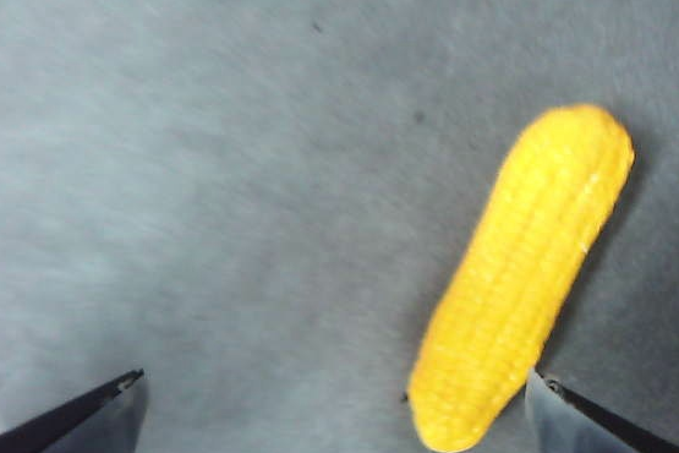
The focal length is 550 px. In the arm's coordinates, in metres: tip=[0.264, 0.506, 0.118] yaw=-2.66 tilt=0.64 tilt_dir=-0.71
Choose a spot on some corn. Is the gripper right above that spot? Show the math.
Corn: pixel (521, 276)
Going straight down, the gripper lands at: (408, 393)
Offset right in the picture ≈ 0.044 m
Offset up in the picture ≈ 0.039 m
Picture right, in the arm's axes = (cos(yaw), sin(yaw)) = (cos(-2.66), sin(-2.66)) = (-0.886, -0.463)
Picture up, in the arm's axes = (-sin(yaw), cos(yaw)) = (0.463, -0.886)
Move = offset right · picture right + offset up · picture up = 0.044 · (-0.886, -0.463) + 0.039 · (0.463, -0.886) = (-0.021, -0.055) m
Target = tip + move = (0.264, 0.506) + (-0.021, -0.055) = (0.243, 0.451) m
Length of the move = √((-0.021)² + (-0.055)²) = 0.059 m
Lined up (within 0.02 m)? 0.059 ≥ 0.02, so no
